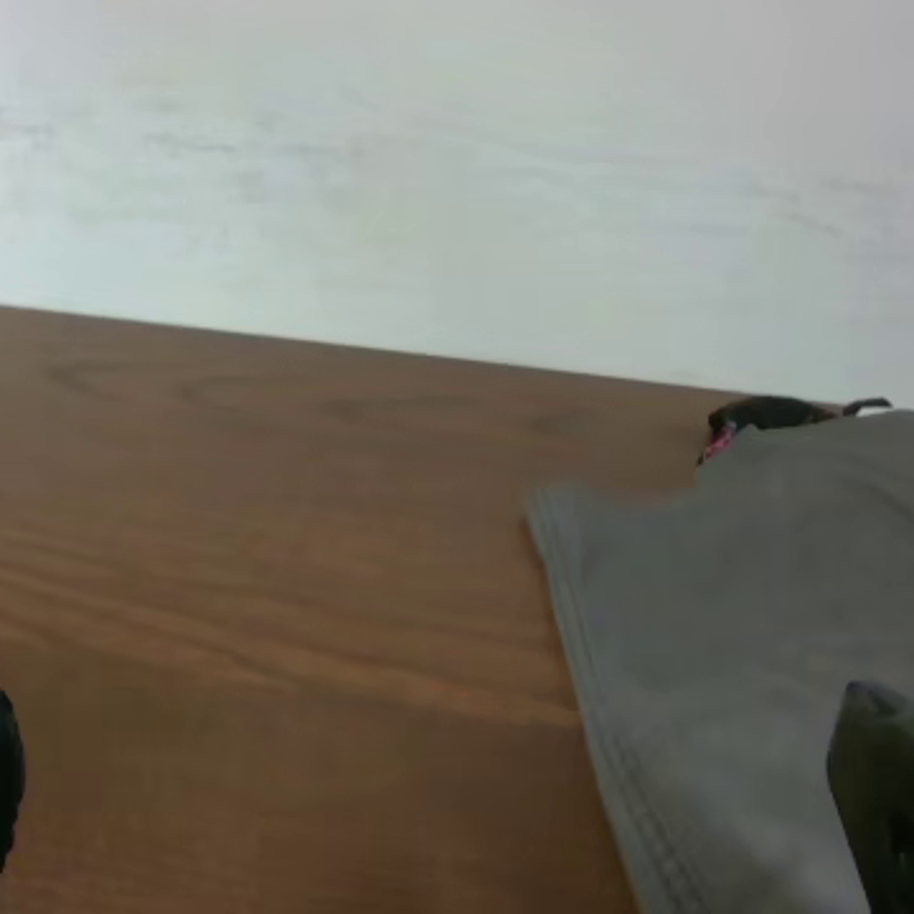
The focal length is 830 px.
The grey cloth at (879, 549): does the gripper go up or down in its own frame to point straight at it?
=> Shift down.
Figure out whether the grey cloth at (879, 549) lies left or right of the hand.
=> I'm going with right.
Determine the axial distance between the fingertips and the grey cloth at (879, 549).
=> 28.1 centimetres from the fingertips.
